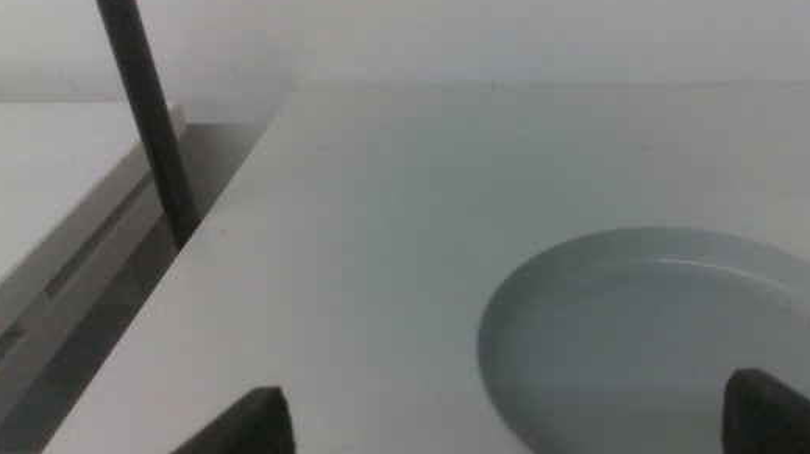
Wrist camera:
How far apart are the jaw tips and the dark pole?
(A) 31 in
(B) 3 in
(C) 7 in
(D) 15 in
(D) 15 in
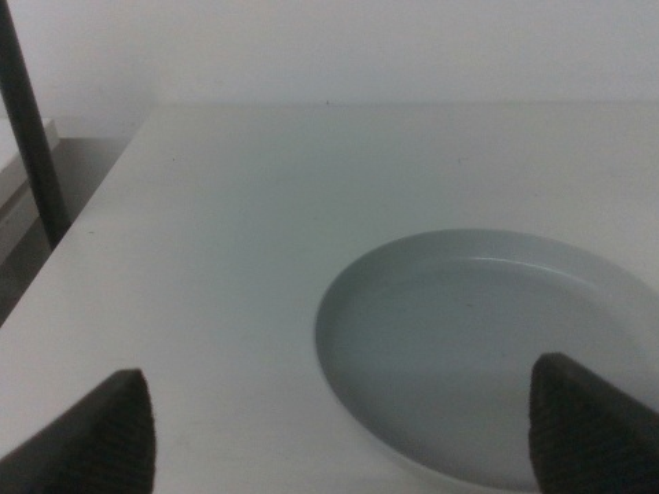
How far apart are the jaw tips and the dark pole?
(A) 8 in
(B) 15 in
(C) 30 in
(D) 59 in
(B) 15 in
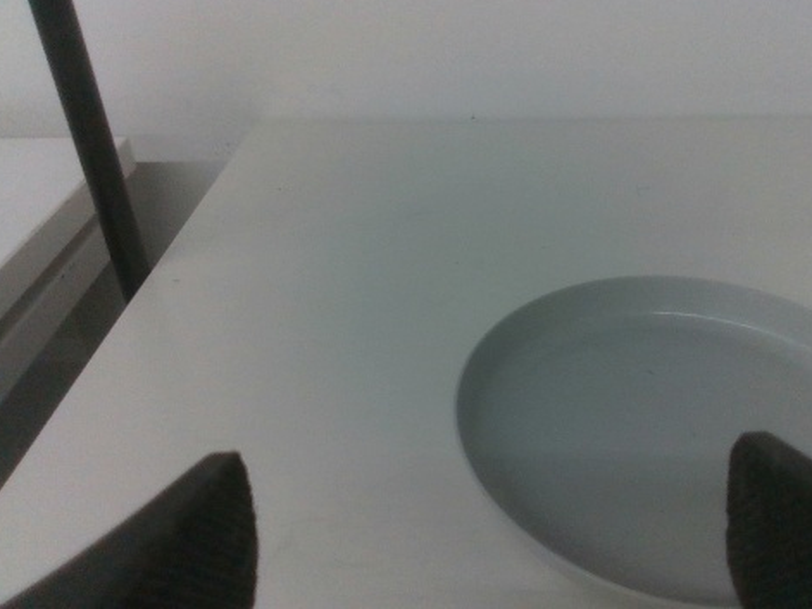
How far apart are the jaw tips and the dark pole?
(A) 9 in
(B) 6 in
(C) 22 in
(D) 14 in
(D) 14 in
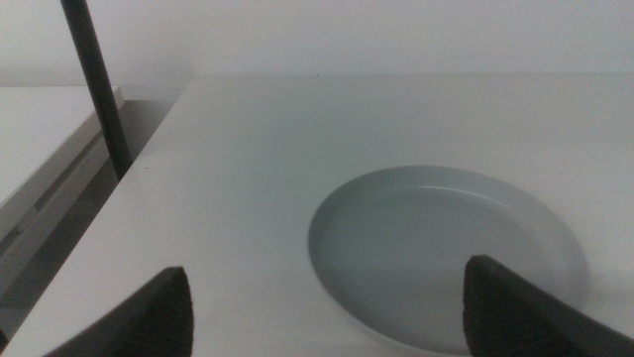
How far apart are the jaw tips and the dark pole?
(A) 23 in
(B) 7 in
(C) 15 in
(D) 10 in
(C) 15 in
